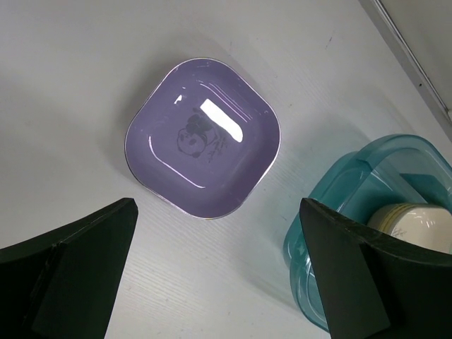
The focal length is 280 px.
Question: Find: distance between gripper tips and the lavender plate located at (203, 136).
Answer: roughly 0.17 m

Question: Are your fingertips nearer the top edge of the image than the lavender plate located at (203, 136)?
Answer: no

